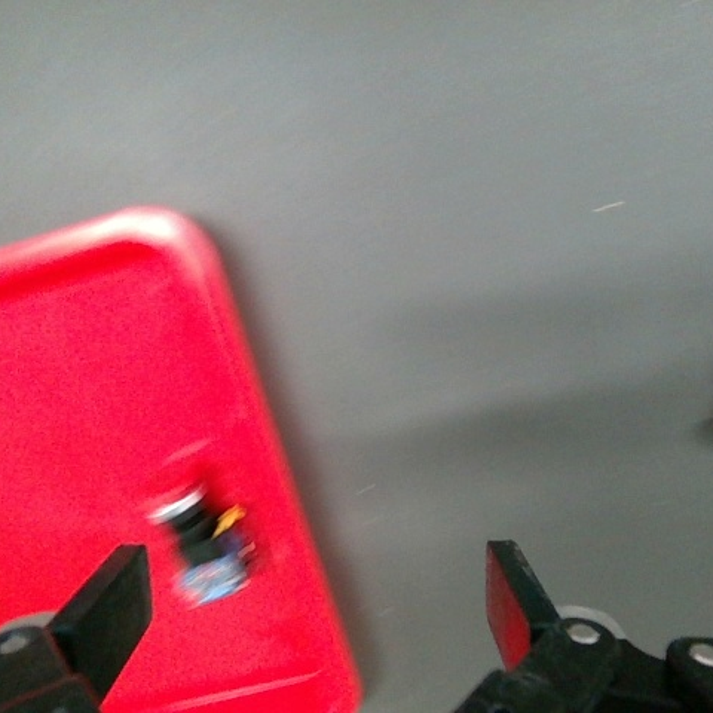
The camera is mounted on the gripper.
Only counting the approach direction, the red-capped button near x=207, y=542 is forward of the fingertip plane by 17.3 centimetres.
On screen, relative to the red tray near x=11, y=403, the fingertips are lower.
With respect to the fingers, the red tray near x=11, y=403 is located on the left.
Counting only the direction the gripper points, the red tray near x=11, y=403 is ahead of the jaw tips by 17.6 centimetres.
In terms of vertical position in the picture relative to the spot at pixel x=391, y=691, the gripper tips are further up.
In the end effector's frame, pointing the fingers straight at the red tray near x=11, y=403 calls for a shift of 19.4 centimetres to the left and 2.3 centimetres up.
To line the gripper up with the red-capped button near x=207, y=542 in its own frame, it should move 7.9 centimetres to the left and 6.0 centimetres down.
